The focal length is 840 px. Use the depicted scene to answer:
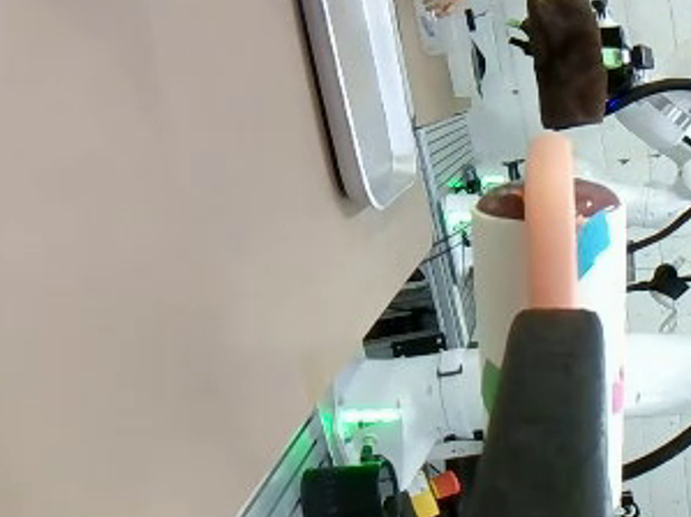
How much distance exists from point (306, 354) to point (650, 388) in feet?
1.608

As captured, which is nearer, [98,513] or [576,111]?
[98,513]

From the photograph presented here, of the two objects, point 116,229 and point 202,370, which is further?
point 202,370

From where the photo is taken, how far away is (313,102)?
2.562 feet

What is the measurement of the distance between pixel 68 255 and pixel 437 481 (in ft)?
3.105

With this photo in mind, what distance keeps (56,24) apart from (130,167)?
0.091 meters

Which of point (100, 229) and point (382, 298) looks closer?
point (100, 229)

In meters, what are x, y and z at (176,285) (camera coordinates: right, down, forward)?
(-0.098, 0.014, 0.483)

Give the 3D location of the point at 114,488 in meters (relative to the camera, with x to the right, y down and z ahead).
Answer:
(-0.113, 0.106, 0.382)

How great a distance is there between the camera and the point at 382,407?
1.069 m

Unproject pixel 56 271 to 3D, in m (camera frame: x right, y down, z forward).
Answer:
(-0.133, 0.003, 0.373)

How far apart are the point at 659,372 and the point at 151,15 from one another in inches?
28.47

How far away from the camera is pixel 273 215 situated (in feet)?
2.107

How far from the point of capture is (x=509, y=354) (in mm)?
139

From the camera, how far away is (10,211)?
0.348 m

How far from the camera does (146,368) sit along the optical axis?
0.432 meters

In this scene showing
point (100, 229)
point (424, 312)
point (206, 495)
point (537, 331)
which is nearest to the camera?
point (537, 331)

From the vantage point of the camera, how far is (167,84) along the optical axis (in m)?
0.509

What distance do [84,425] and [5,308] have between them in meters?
0.071

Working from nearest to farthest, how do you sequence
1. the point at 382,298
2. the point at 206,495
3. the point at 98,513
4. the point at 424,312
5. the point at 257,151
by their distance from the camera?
the point at 98,513
the point at 206,495
the point at 257,151
the point at 382,298
the point at 424,312

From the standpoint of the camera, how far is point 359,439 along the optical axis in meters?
1.076

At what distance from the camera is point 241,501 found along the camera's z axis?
504mm

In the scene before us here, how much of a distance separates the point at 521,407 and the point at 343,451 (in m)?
0.966
